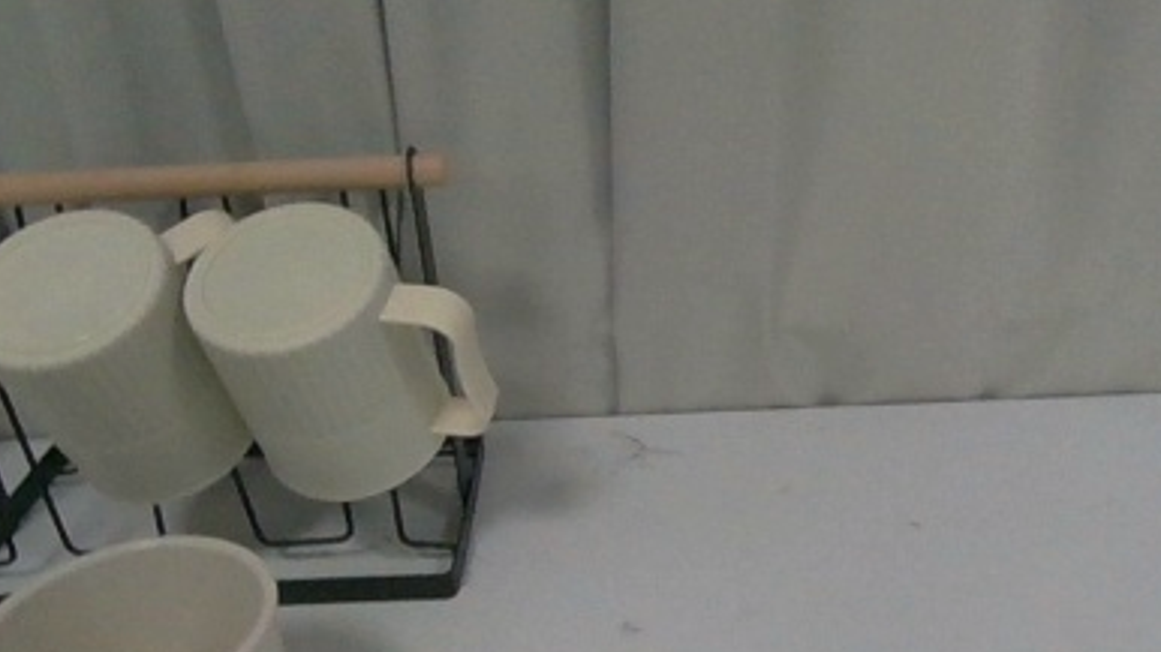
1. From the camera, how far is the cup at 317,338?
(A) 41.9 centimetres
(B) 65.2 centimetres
A
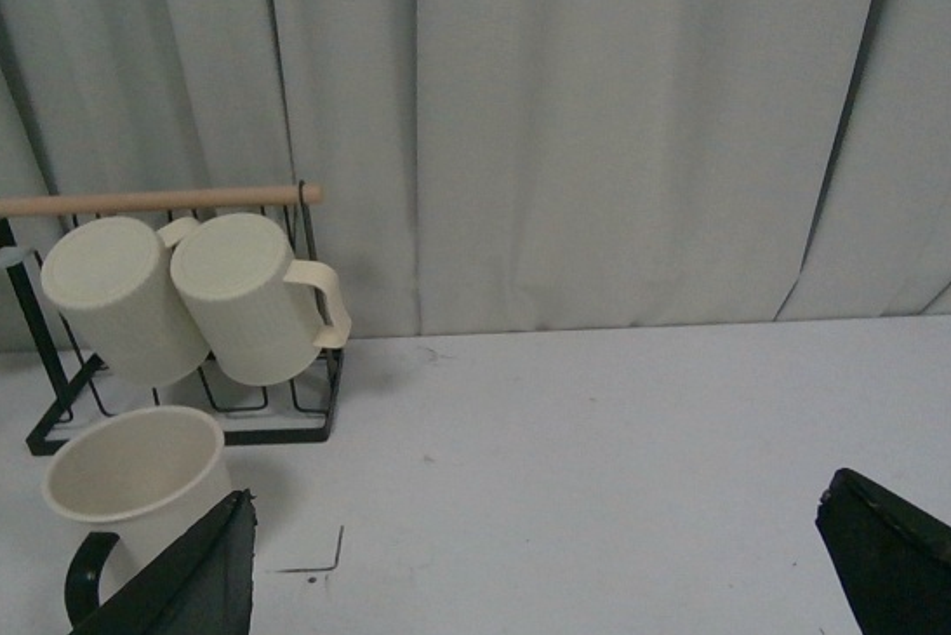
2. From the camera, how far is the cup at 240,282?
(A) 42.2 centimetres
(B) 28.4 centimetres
A
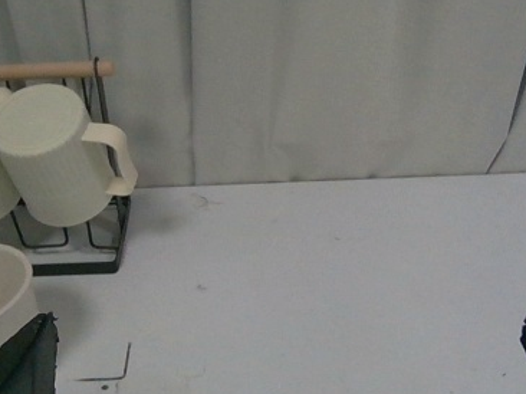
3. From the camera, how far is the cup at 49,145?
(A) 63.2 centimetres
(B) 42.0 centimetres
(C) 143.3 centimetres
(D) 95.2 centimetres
B
